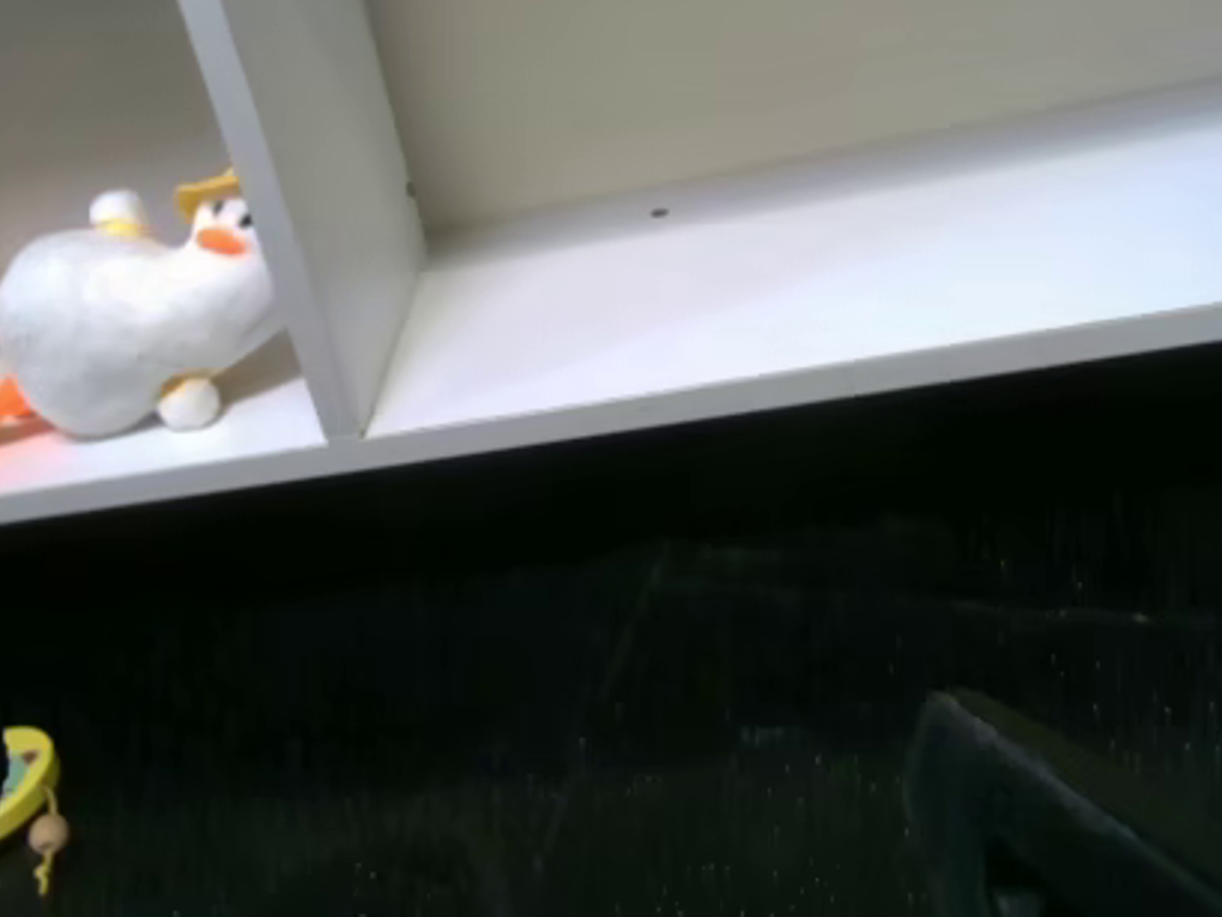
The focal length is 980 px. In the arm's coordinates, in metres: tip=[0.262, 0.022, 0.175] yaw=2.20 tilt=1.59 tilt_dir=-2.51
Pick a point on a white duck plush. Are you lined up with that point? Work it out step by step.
White duck plush: at (129, 315)
Going straight down, the gripper lands: below the picture
Gap right in the picture ≈ -0.134 m
Gap up in the picture ≈ 0.237 m
Picture right, in the arm's axes = (cos(yaw), sin(yaw)) = (cos(2.20), sin(2.20)) = (-0.589, 0.808)
Picture up, in the arm's axes = (-sin(yaw), cos(yaw)) = (-0.808, -0.589)
Move = gap right × picture right + gap up × picture up = -0.134 × (-0.589, 0.808) + 0.237 × (-0.808, -0.589) = (-0.113, -0.248) m
New position = tip + move = (0.262, 0.022) + (-0.113, -0.248) = (0.149, -0.226) m
Length of the move = √((-0.113)² + (-0.248)²) = 0.273 m
Lined up (within 0.02 m)? 0.273 ≥ 0.02, so no
